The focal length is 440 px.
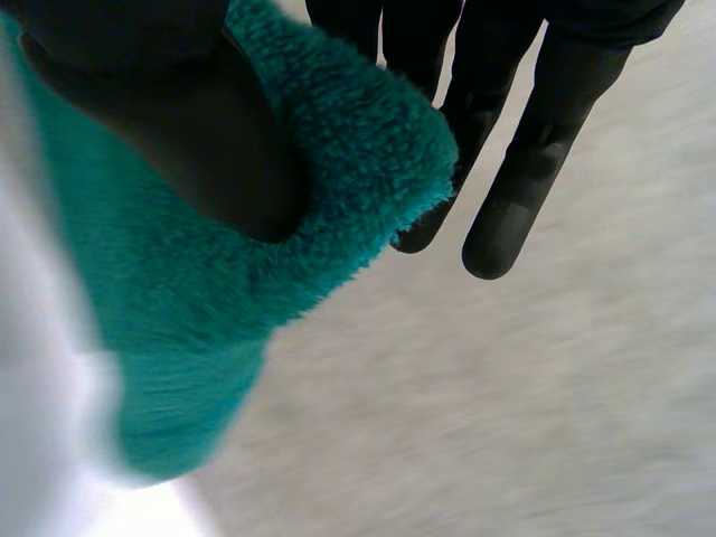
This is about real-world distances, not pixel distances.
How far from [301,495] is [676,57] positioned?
2.505 ft

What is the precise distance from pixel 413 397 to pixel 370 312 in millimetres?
124

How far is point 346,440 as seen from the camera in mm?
580

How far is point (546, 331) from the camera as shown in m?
0.573

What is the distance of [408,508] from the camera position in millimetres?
572

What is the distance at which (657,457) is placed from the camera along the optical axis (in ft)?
1.824

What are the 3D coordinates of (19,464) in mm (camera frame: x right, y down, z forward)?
(-268, 160, 350)

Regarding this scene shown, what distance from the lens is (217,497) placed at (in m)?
0.583

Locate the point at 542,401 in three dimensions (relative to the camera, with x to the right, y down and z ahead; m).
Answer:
(0.243, 0.177, 0.568)

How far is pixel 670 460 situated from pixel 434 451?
0.298m

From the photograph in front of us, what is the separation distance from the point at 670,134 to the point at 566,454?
44.0 centimetres

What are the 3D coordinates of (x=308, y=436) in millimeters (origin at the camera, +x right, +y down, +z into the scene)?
(-61, 228, 582)

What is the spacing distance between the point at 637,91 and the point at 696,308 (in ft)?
0.966

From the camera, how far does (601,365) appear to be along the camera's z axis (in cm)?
56.6

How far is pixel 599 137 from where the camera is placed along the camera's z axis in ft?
1.902

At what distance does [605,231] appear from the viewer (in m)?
0.575

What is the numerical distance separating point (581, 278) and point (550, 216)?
89mm

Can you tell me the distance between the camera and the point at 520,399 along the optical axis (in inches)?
22.45
